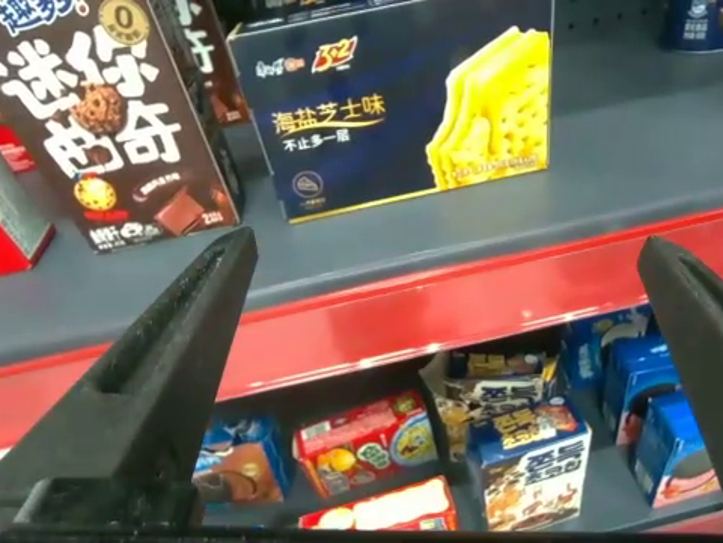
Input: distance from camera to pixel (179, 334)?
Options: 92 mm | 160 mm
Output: 92 mm
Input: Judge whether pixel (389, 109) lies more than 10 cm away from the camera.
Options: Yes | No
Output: Yes
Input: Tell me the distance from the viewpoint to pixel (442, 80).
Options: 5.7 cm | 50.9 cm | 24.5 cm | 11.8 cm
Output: 24.5 cm
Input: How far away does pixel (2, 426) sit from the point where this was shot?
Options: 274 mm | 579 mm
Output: 274 mm
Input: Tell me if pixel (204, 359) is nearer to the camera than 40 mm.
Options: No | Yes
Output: No
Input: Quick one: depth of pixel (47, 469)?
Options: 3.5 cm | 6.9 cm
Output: 6.9 cm
